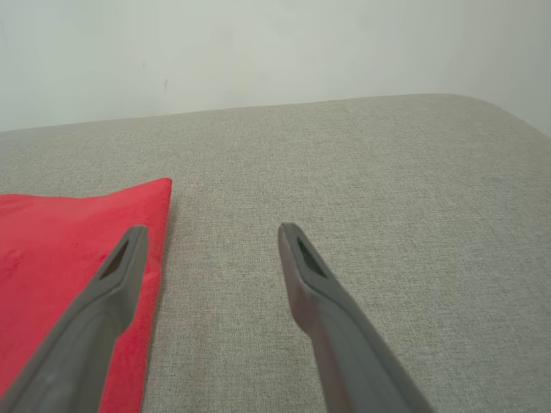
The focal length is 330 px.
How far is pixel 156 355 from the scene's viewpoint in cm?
17.4

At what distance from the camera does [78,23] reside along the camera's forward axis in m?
0.513

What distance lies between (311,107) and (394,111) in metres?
0.099

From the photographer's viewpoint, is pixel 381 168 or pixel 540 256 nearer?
pixel 540 256

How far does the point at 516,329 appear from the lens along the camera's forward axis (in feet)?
0.642

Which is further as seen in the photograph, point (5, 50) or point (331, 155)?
point (5, 50)

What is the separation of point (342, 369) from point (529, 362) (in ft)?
0.570

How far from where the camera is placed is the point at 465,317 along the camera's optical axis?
0.656ft

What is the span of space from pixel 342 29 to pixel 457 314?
50.3 cm

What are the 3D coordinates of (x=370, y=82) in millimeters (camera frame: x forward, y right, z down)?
(615, 163, -217)

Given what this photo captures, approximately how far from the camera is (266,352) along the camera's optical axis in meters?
0.179

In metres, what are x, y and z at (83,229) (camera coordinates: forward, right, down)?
(0.193, -0.123, 0.014)

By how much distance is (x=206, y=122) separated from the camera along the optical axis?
40.4 cm

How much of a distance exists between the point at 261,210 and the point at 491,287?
6.13 inches

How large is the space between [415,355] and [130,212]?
19.0 centimetres

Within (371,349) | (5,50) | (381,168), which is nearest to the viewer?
(371,349)

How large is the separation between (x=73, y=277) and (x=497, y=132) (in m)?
0.426

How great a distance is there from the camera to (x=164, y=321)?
0.188m

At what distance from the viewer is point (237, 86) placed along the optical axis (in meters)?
0.598

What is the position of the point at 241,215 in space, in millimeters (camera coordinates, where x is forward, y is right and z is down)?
(256, -27, 7)

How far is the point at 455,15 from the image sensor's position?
1.864ft

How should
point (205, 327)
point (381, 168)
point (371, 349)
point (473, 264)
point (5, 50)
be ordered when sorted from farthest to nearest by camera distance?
point (5, 50) → point (381, 168) → point (473, 264) → point (205, 327) → point (371, 349)

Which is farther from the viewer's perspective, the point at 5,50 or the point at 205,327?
the point at 5,50
